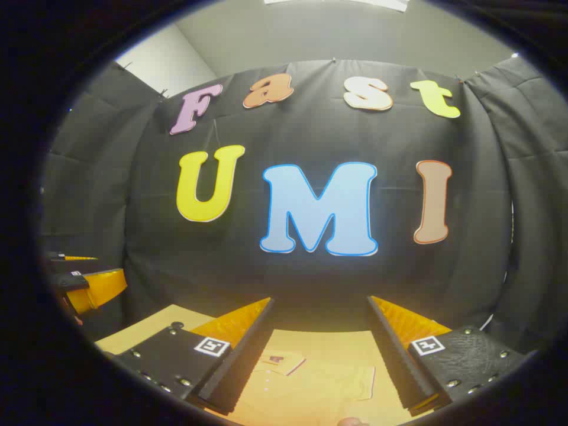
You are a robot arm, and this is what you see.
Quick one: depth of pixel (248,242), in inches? approx. 22.3 inches
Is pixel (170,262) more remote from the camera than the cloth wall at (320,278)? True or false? true
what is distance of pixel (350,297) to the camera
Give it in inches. approx. 19.6 inches
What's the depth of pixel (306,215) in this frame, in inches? approx. 20.6 inches
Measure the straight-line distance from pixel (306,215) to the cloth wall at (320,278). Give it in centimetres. approx. 21.5 centimetres
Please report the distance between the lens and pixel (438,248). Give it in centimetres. approx. 43.9 centimetres
